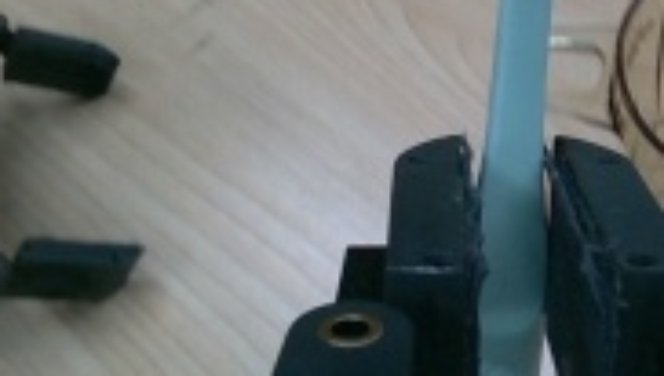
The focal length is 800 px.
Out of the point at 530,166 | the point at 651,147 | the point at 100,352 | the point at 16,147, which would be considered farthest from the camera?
the point at 16,147

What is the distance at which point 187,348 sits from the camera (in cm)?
27.4

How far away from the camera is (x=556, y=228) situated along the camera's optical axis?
94 millimetres

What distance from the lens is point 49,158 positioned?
1.107 feet

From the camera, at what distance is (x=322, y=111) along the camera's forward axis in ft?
1.030

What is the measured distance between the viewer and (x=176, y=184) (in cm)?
31.4

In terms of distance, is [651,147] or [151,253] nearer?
[651,147]

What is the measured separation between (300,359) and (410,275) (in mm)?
15

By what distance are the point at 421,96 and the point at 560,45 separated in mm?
58

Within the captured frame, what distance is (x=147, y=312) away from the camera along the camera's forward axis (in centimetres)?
28.6

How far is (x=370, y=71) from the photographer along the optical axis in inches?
12.54

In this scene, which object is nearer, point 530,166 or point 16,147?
point 530,166

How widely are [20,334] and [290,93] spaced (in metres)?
0.130

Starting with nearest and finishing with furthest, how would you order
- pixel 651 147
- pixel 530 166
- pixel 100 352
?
1. pixel 530 166
2. pixel 651 147
3. pixel 100 352

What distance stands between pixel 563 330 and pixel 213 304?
0.203 metres

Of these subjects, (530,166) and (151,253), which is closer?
(530,166)

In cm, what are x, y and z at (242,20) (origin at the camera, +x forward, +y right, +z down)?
(35.3, -3.8, -7.4)

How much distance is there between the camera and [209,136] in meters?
0.322

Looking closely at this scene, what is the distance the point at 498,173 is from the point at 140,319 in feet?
0.690

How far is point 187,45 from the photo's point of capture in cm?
35.3

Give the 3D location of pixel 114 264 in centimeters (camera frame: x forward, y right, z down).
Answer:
(27.0, -6.9, 2.4)

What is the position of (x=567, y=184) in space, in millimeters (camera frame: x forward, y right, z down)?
(93, 28, 0)

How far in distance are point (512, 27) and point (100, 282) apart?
0.211 meters
